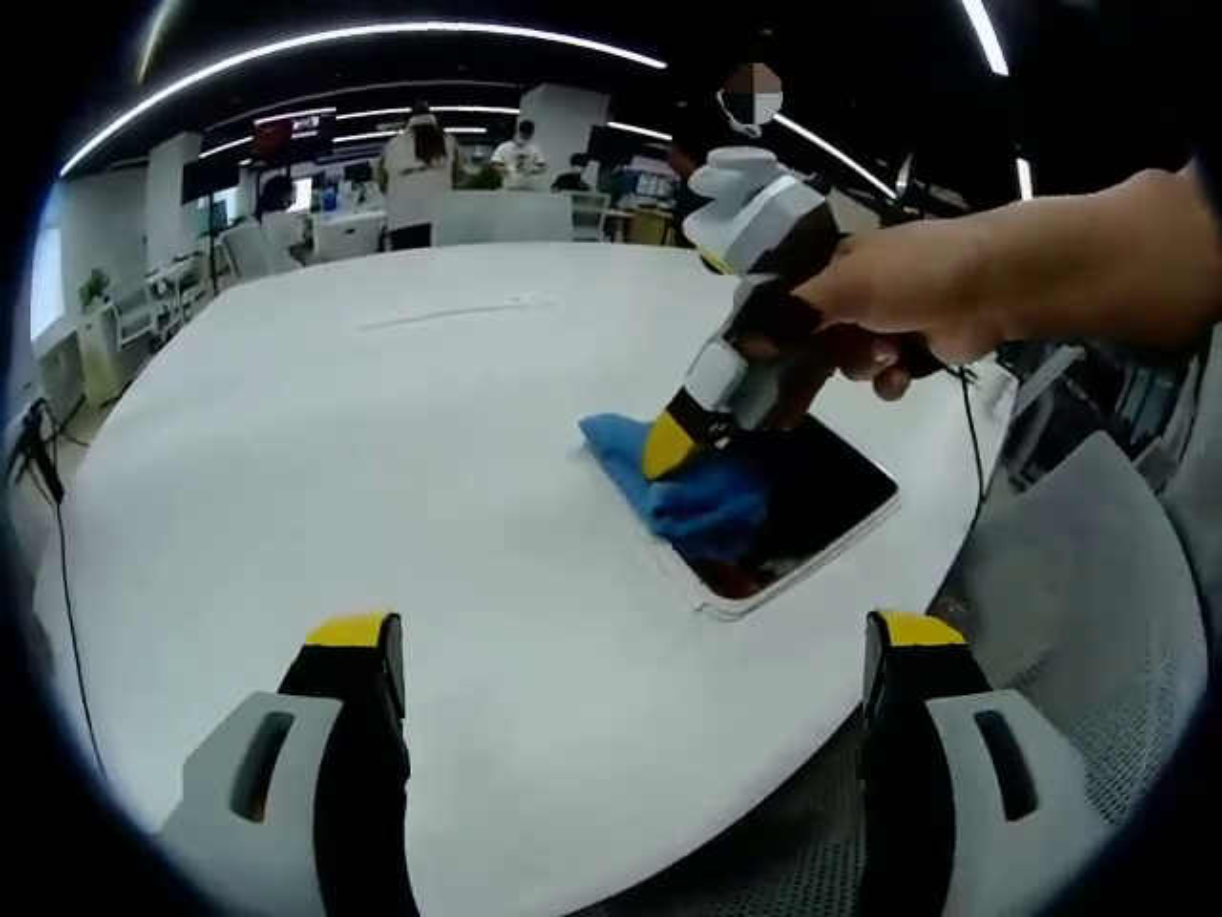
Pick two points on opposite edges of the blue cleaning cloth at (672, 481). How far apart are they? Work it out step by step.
Actual size ≈ 14.0 cm
Opposite edges: (580, 420), (754, 536)
Size in the image = √((754 − 580)² + (536 − 420)²) = 209 px
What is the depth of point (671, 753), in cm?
13.6
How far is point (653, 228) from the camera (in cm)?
353.1
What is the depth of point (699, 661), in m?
0.18
